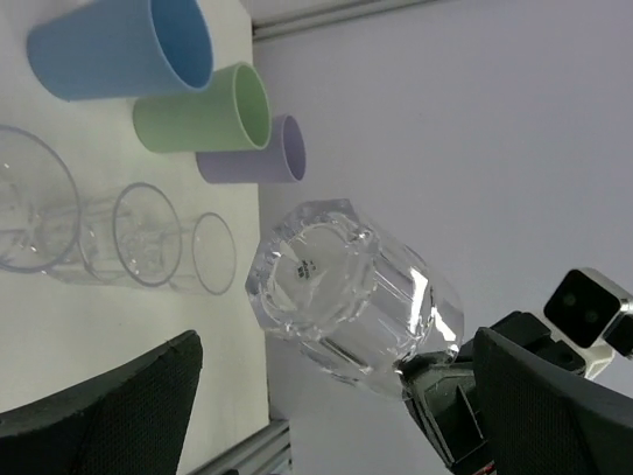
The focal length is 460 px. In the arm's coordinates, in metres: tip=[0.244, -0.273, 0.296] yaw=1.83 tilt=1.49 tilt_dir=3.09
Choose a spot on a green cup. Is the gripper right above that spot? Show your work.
Green cup: at (226, 117)
Spot straight below the gripper: left of the picture
Error right in the picture ≈ 0.172 m
Error up in the picture ≈ 0.272 m
Picture right, in the arm's axes = (cos(yaw), sin(yaw)) = (cos(1.83), sin(1.83)) = (-0.256, 0.967)
Picture up, in the arm's axes = (-sin(yaw), cos(yaw)) = (-0.967, -0.256)
Move = error right × picture right + error up × picture up = 0.172 × (-0.256, 0.967) + 0.272 × (-0.967, -0.256) = (-0.307, 0.097) m
Target = tip + move = (0.244, -0.273) + (-0.307, 0.097) = (-0.063, -0.176) m
Distance to move = √((-0.307)² + 0.097²) = 0.322 m
Lined up (within 0.02 m)? 0.322 ≥ 0.02, so no
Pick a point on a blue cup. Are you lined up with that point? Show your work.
Blue cup: at (112, 47)
Spot straight below the gripper: left of the picture
Error right in the picture ≈ 0.055 m
Error up in the picture ≈ 0.247 m
Picture right, in the arm's axes = (cos(yaw), sin(yaw)) = (cos(1.83), sin(1.83)) = (-0.256, 0.967)
Picture up, in the arm's axes = (-sin(yaw), cos(yaw)) = (-0.967, -0.256)
Move = error right × picture right + error up × picture up = 0.055 × (-0.256, 0.967) + 0.247 × (-0.967, -0.256) = (-0.253, -0.010) m
Target = tip + move = (0.244, -0.273) + (-0.253, -0.010) = (-0.009, -0.283) m
Distance to move = √((-0.253)² + (-0.010)²) = 0.253 m
Lined up (within 0.02 m)? 0.253 ≥ 0.02, so no
